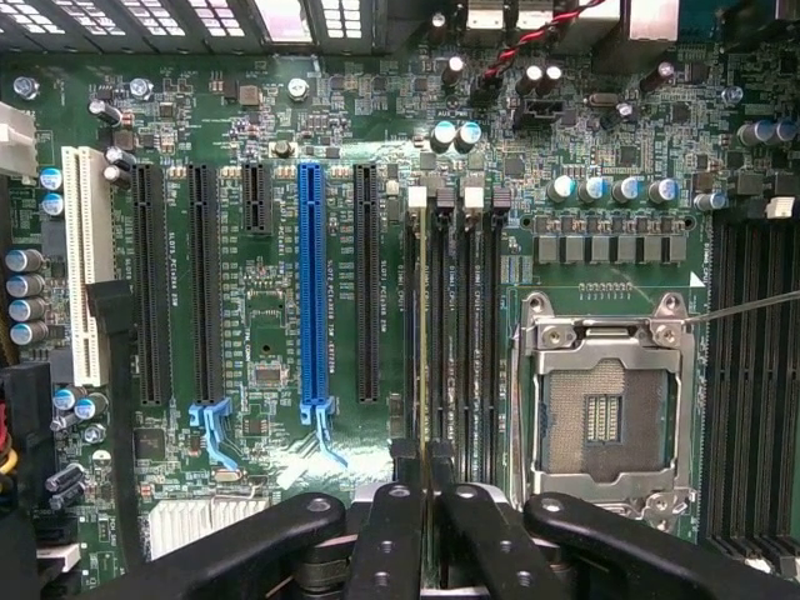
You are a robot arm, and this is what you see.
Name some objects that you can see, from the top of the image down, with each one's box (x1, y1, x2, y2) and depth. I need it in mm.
- cylindrical capacitor: [441, 56, 465, 86]; 180 mm
- cylindrical capacitor: [640, 61, 675, 94]; 181 mm
- cylindrical capacitor: [515, 65, 544, 96]; 179 mm
- cylindrical capacitor: [88, 100, 122, 128]; 175 mm
- cylindrical capacitor: [738, 120, 776, 148]; 191 mm
- cylindrical capacitor: [455, 121, 482, 154]; 183 mm
- cylindrical capacitor: [430, 121, 456, 154]; 183 mm
- white expansion slot: [61, 146, 114, 386]; 174 mm
- black expansion slot: [131, 164, 172, 405]; 185 mm
- blue expansion slot: [298, 164, 346, 466]; 186 mm
- black expansion slot: [189, 165, 224, 404]; 184 mm
- black expansion slot: [354, 165, 380, 402]; 186 mm
- cylindrical capacitor: [546, 175, 575, 202]; 187 mm
- cylindrical capacitor: [648, 179, 679, 204]; 189 mm
- cylindrical capacitor: [5, 249, 44, 272]; 183 mm
- cylindrical capacitor: [6, 274, 45, 299]; 181 mm
- cylindrical capacitor: [9, 298, 46, 322]; 182 mm
- cylindrical capacitor: [10, 320, 49, 346]; 183 mm
- cylindrical capacitor: [45, 462, 85, 492]; 186 mm
- white heat sink: [148, 500, 269, 560]; 191 mm

